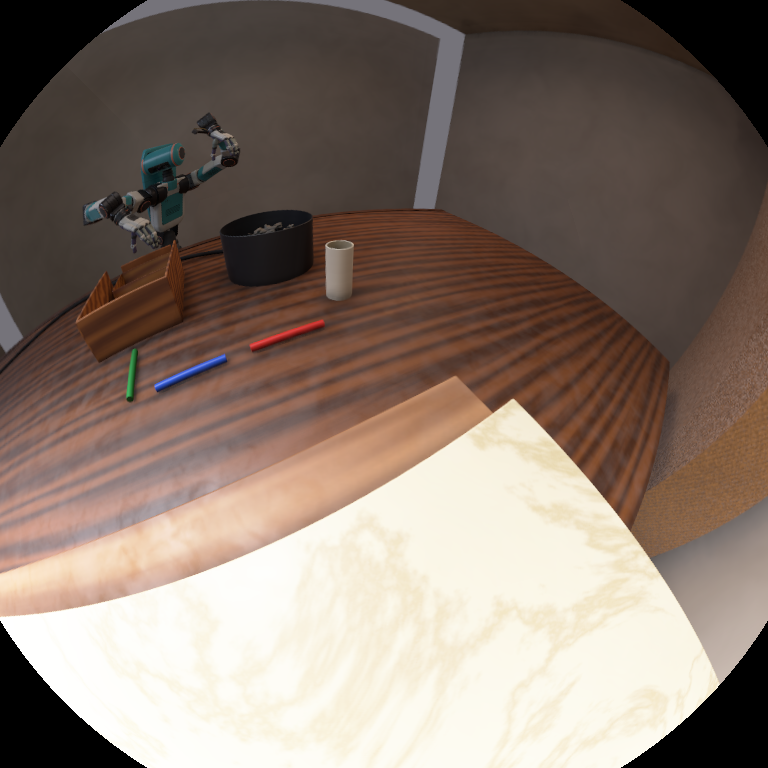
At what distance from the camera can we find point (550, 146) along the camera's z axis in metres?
1.20

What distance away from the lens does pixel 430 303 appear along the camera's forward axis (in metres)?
0.62

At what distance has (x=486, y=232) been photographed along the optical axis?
3.976 feet

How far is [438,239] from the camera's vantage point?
3.226 ft

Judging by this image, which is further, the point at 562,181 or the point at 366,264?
the point at 562,181

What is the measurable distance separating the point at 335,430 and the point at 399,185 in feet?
10.49

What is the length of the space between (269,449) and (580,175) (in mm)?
2356

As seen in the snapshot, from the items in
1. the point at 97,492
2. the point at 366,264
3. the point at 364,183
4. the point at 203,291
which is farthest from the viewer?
the point at 364,183

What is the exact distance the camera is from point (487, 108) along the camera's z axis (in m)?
1.35

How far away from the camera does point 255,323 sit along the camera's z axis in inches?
20.29

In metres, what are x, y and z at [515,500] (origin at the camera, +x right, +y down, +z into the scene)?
(0.084, 0.074, 0.148)

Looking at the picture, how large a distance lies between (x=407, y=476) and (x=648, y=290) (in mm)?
2137

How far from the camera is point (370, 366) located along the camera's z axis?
465 millimetres

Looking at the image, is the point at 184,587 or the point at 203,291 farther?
the point at 203,291

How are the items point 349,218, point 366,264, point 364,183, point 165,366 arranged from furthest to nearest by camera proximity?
point 364,183, point 349,218, point 366,264, point 165,366

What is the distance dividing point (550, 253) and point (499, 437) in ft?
7.31

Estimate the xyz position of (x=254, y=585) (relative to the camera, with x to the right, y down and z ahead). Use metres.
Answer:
(-0.067, 0.104, 0.102)

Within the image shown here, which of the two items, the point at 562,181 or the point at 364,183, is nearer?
the point at 562,181

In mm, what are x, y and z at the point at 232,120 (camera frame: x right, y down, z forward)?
(-1222, -2125, 1194)

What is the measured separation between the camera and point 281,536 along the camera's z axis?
147mm

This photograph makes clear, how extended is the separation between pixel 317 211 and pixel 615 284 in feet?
8.90

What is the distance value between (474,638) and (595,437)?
480mm

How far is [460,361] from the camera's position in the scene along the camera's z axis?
0.50 metres
